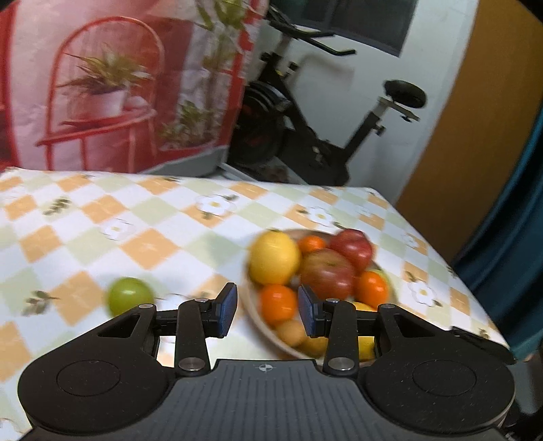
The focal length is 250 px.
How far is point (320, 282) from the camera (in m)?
0.236
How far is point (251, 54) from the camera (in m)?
0.997
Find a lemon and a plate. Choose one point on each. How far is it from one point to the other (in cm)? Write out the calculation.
Lemon: pixel (274, 256), depth ≈ 24.8 cm
Plate: pixel (247, 293), depth ≈ 24.4 cm
Difference across the image ≈ 4.4 cm
Depth difference = 24.8 - 24.4 = 0.4 cm
Total distance = √(difference across the image² + depth difference²) = √(4.4² + 0.4²) = 4.4 cm
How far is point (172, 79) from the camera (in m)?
0.767
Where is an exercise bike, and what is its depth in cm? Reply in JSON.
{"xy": [261, 136], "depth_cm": 128.2}
